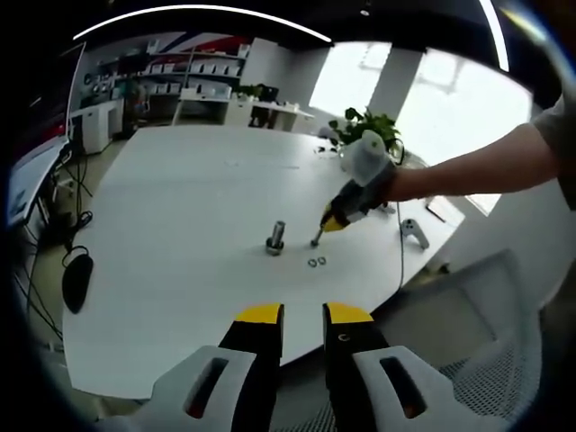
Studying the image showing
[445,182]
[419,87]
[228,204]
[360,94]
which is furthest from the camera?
[360,94]

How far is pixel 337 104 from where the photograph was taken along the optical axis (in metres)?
3.289

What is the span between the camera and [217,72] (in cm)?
341.5

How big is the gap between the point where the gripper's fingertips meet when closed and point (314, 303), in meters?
0.203

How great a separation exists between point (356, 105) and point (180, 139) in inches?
130.00

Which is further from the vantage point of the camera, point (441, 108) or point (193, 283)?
point (441, 108)

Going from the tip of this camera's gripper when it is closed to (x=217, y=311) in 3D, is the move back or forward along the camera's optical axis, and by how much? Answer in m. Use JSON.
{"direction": "forward", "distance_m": 0.114}

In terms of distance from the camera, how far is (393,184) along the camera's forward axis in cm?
27.7

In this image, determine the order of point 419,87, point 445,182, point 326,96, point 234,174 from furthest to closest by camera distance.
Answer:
point 326,96
point 419,87
point 234,174
point 445,182

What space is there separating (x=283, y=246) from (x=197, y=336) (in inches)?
8.95

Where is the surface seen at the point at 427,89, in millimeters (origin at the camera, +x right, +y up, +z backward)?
(1888, 1936, -1856)

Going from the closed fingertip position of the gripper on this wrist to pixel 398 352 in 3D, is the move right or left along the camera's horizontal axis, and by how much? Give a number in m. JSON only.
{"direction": "right", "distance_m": 0.041}

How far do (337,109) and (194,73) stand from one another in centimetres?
365.4

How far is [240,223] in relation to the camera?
1.321ft

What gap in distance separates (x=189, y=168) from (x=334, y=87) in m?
3.908

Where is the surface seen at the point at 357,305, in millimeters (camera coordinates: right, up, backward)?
(107, -160, -321)

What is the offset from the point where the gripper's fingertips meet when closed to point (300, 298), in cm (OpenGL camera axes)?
(0.1, -8.2, -18.0)

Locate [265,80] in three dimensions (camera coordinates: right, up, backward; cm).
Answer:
(-97.4, 378.3, -411.1)

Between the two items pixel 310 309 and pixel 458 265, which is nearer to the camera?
pixel 310 309

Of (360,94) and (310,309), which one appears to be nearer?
(310,309)

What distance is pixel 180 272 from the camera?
0.863ft

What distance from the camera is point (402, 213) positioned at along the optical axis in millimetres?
749

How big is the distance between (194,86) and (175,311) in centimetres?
534.9

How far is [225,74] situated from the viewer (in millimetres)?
3548

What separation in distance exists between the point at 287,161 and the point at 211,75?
4.839 m

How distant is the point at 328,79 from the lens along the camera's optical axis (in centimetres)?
328.4

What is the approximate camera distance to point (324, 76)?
10.976ft
